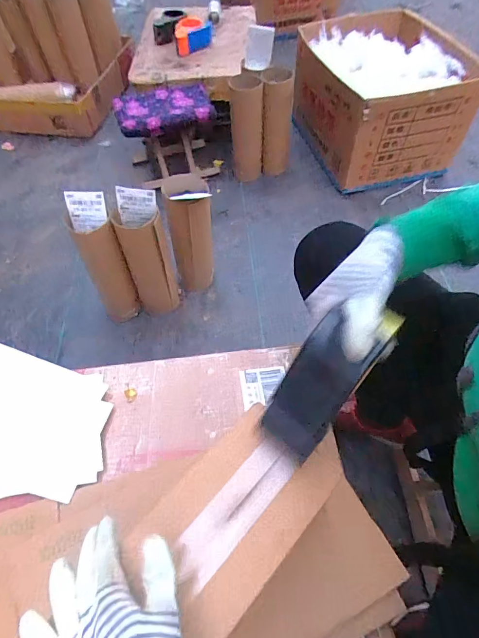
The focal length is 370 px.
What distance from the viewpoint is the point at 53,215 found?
1158 millimetres

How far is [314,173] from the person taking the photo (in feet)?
4.43

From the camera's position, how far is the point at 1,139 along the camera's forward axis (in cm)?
133.3

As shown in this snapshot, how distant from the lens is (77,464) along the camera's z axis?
52.1 centimetres

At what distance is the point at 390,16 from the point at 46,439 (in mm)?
1727

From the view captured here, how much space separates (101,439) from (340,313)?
404 mm

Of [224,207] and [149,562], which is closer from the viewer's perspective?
[149,562]

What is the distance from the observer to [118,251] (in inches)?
31.61

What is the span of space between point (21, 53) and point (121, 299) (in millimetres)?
1173

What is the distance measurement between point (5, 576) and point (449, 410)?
2.345 feet

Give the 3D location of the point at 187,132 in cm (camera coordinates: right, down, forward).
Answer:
(-16.4, -59.0, 118.2)

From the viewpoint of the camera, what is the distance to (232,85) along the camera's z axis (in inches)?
41.68

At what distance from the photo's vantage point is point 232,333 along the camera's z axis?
94.9cm

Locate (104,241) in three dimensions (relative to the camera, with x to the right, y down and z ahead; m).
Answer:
(-0.276, -0.159, 0.768)

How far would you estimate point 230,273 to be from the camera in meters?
1.03

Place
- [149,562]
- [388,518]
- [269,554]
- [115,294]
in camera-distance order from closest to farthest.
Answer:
[149,562] < [269,554] < [388,518] < [115,294]

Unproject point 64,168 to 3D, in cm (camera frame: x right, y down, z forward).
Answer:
(-60.0, -51.6, 128.1)

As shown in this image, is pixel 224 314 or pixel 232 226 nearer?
pixel 224 314

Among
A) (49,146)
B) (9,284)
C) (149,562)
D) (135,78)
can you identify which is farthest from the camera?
(49,146)

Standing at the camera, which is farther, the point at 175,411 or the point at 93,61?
the point at 93,61

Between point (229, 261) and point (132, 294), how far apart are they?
0.945 feet

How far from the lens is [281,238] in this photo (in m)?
1.12

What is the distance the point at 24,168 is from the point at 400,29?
146.4cm
